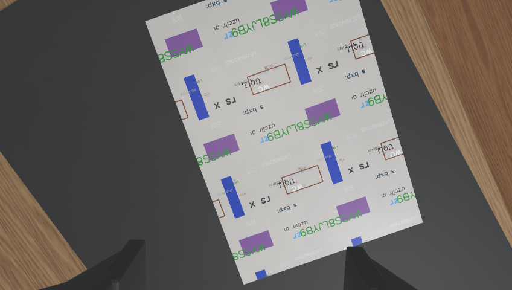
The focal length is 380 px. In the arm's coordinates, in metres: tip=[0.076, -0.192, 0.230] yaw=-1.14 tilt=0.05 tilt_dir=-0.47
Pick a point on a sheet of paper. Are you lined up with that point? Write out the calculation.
Sheet of paper: pixel (287, 127)
Going straight down, the gripper lands at: (240, 142)
Gap right in the picture ≈ 0.049 m
Gap up in the picture ≈ 0.017 m
Picture right, in the arm's axes = (cos(yaw), sin(yaw)) = (cos(-1.14), sin(-1.14)) = (0.418, -0.909)
Picture up, in the arm's axes = (-sin(yaw), cos(yaw)) = (0.909, 0.418)
Move = gap right · picture right + gap up · picture up = 0.049 · (0.418, -0.909) + 0.017 · (0.909, 0.418) = (0.036, -0.037) m
Goal = tip + move = (0.076, -0.192) + (0.036, -0.037) = (0.112, -0.229) m
Distance to move = √(0.036² + (-0.037)²) = 0.052 m
Lined up (within 0.02 m)? 0.052 ≥ 0.02, so no
